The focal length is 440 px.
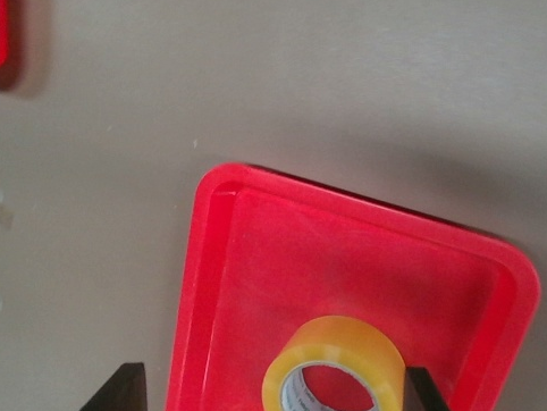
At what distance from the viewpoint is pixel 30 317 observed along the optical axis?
1.699 feet

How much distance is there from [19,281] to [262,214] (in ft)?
1.039

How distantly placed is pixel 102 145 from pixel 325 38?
233 millimetres

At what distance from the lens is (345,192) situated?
13.60 inches

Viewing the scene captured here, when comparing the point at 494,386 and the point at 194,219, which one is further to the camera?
the point at 194,219

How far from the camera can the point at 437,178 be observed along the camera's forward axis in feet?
1.032

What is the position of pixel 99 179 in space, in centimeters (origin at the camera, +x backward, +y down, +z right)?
(-43.7, -2.4, -16.7)

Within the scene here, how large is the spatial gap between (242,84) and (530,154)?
0.729 feet

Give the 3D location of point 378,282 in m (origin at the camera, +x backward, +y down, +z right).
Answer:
(-0.348, 0.062, 0.085)

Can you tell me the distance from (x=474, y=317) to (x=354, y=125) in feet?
0.570

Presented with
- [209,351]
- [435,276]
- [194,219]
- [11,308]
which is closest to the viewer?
[435,276]

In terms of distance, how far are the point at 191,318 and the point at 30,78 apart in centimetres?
28.0

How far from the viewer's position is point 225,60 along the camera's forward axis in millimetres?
361

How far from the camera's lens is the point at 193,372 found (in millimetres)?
421

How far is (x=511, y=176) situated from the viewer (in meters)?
0.295

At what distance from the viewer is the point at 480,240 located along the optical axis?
28.9 cm

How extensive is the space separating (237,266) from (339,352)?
123 mm

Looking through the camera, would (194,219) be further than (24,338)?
No

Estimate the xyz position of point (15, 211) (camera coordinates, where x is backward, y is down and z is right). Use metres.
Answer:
(-0.491, 0.007, -0.276)

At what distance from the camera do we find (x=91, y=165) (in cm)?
43.7

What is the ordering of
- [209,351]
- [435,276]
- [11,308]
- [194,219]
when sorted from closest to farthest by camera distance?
[435,276], [194,219], [209,351], [11,308]

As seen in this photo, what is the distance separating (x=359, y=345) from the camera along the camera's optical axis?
328mm

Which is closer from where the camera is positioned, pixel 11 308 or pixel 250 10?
pixel 250 10
